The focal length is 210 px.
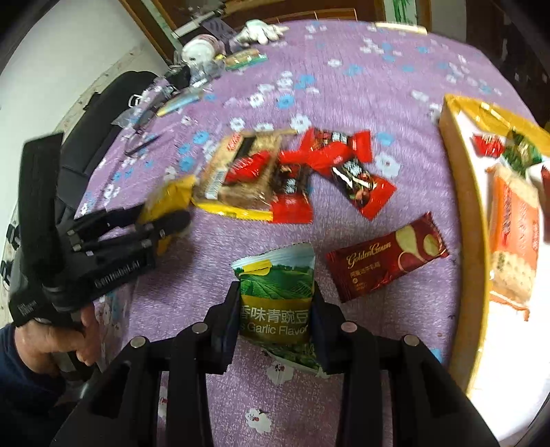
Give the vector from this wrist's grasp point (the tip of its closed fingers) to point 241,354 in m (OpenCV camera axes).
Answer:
(-0.024, 0.050, 0.001)

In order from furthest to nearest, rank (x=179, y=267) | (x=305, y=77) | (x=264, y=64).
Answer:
1. (x=264, y=64)
2. (x=305, y=77)
3. (x=179, y=267)

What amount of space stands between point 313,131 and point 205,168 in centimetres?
10.9

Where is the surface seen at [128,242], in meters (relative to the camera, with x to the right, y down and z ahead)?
(-0.104, 0.008, 0.125)

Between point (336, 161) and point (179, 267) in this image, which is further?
point (179, 267)

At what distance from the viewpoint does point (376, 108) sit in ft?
0.601

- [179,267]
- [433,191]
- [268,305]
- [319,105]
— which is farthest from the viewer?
[319,105]

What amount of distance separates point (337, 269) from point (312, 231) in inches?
1.37

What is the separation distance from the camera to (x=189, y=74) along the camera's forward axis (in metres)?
0.340

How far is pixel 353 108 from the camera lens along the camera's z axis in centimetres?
19.1

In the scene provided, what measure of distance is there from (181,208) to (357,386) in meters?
0.187

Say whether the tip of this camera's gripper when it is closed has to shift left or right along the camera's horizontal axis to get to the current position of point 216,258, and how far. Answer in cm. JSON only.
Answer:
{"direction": "left", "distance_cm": 4.8}

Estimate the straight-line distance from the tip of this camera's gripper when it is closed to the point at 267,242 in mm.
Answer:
43

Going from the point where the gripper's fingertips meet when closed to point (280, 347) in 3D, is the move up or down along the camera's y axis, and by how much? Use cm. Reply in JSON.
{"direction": "down", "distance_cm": 2.5}

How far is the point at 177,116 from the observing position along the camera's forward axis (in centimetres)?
31.0

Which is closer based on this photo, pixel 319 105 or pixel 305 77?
pixel 319 105

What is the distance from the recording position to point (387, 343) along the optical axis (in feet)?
0.228

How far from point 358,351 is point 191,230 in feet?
0.562

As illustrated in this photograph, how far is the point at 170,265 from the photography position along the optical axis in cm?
18.0

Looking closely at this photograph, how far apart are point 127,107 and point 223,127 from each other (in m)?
1.275

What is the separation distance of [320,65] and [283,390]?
0.398m

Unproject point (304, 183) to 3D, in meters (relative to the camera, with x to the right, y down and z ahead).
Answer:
(0.023, -0.036, 0.155)

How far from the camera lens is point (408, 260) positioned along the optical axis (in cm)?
11.4

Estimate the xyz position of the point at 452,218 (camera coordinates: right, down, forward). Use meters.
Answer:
(0.138, -0.010, 0.120)

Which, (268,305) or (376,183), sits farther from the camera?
(376,183)

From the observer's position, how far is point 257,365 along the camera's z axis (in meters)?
0.124

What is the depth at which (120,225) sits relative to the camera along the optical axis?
0.172 m
